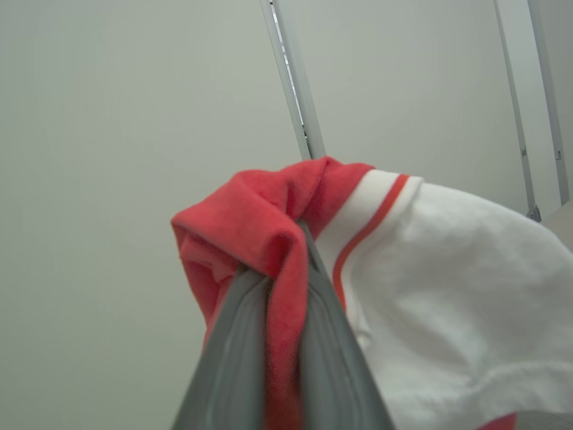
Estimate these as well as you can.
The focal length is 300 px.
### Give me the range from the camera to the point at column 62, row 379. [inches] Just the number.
20.9

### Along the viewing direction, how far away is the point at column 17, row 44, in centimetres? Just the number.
47.7

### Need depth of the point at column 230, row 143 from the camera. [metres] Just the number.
0.661

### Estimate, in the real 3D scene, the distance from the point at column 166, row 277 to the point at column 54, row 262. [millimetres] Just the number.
196

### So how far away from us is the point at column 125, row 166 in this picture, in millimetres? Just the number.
567

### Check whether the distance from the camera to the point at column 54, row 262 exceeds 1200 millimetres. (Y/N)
N

